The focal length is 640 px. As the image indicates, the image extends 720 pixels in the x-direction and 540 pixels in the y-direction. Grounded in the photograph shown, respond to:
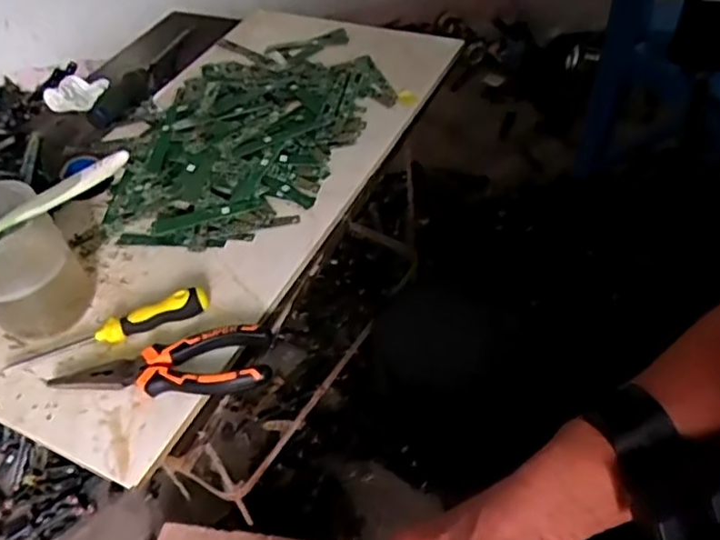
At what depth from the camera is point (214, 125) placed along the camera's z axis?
0.61 metres

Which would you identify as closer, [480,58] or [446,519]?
[446,519]

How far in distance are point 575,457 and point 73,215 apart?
0.47 metres

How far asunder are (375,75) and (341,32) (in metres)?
0.09

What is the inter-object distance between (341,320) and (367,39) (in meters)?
0.44

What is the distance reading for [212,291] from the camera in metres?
0.51

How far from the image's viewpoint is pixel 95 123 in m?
0.67

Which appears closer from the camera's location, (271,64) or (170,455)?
(170,455)

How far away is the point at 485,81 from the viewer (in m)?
1.21

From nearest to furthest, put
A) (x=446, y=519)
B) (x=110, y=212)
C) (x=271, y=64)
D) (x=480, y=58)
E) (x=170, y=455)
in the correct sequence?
1. (x=446, y=519)
2. (x=170, y=455)
3. (x=110, y=212)
4. (x=271, y=64)
5. (x=480, y=58)

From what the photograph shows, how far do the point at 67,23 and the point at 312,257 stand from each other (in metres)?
1.06

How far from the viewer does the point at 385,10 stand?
1299 millimetres

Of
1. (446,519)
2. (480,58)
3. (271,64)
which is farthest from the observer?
(480,58)

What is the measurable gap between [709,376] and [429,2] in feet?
3.56

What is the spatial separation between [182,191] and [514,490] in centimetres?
38.5

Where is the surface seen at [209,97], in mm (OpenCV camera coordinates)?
(-153, -176, 650)

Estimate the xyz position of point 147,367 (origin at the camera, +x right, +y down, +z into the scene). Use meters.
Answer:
(-0.151, 0.069, 0.454)

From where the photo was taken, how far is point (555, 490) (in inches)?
13.73

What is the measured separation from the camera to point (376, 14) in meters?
1.32

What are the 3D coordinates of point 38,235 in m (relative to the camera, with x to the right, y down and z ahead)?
(-0.230, -0.024, 0.459)

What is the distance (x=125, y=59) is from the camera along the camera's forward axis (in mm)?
775

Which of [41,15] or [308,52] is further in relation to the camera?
[41,15]

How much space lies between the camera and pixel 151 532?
81.1 cm
